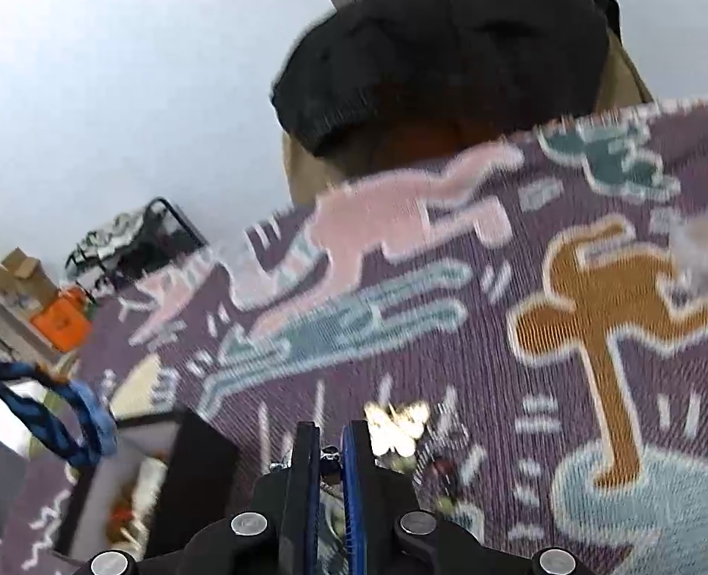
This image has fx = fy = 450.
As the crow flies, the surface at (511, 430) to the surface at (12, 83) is 2187 mm.
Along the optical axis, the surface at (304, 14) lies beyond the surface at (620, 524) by 1188 mm.
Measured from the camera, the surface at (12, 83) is 1405 mm away.
